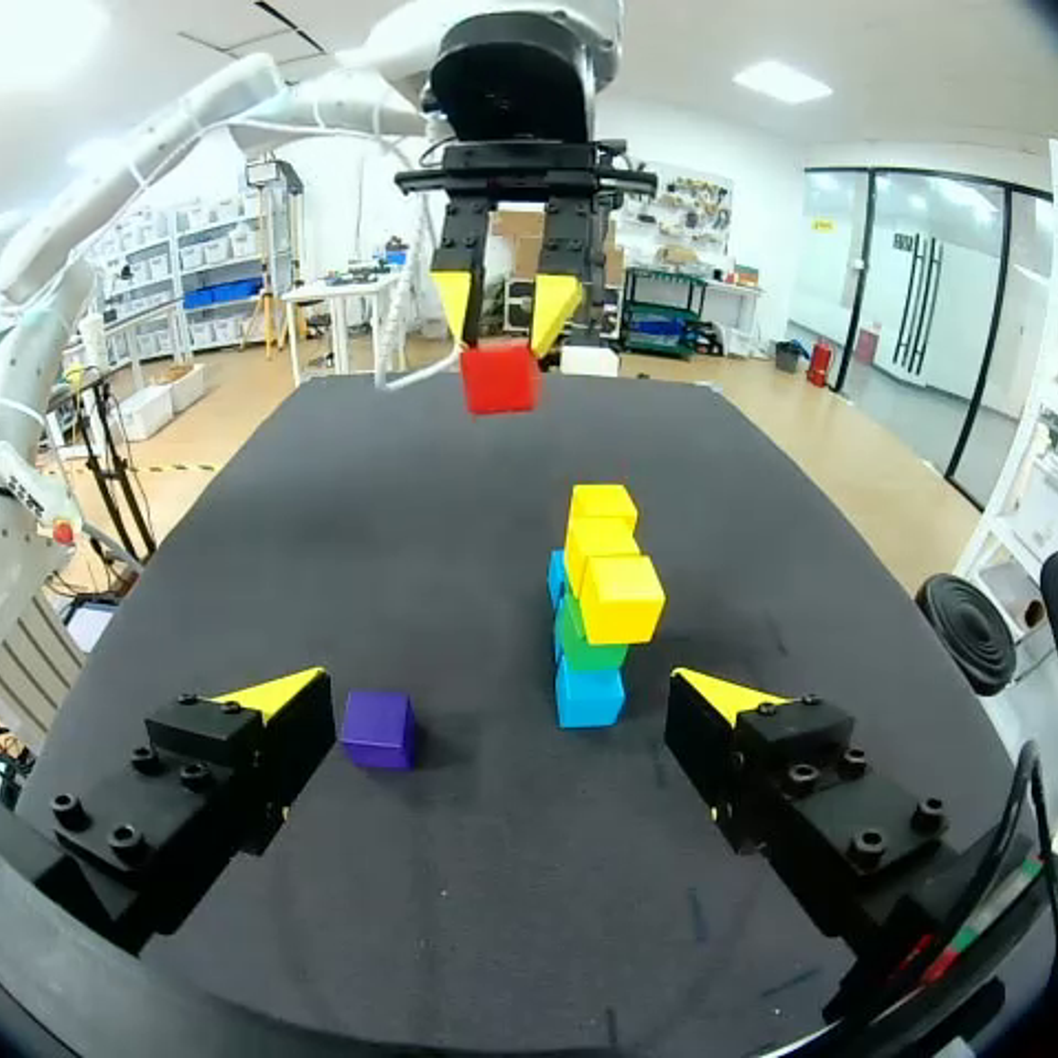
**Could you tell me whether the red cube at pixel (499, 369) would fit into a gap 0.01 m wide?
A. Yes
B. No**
B

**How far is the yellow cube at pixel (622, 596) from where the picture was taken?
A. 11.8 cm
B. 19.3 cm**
B

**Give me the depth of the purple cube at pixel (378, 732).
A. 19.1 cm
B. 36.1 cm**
A

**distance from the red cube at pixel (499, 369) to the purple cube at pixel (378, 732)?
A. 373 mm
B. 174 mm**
B

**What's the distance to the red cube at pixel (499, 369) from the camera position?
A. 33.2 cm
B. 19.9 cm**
B

